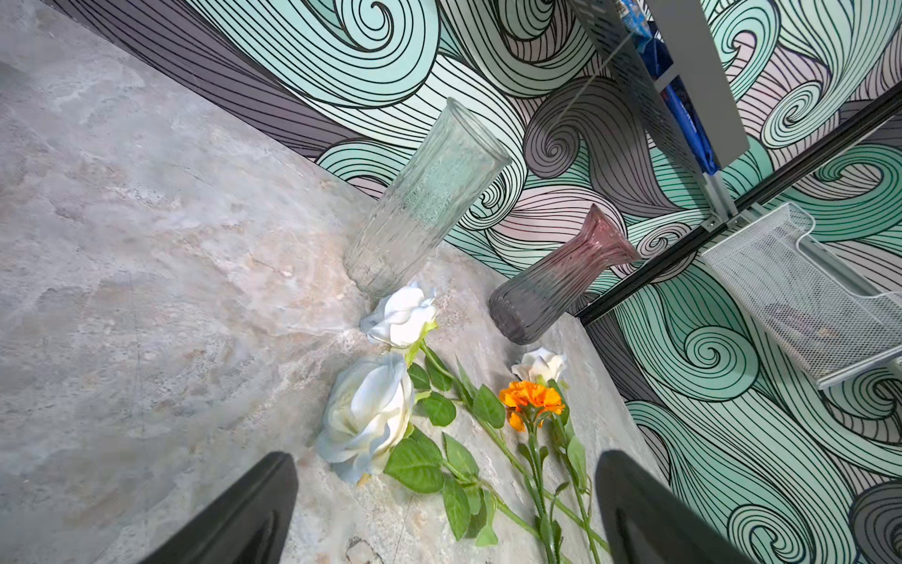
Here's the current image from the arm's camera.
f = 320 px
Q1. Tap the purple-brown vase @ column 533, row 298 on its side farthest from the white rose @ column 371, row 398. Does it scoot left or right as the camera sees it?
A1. left

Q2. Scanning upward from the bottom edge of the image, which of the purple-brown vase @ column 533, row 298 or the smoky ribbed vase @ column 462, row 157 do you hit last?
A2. the smoky ribbed vase

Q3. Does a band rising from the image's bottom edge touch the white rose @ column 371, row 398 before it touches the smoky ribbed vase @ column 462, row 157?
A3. yes

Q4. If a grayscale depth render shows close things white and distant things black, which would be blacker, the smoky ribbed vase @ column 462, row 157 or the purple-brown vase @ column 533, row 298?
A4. the purple-brown vase

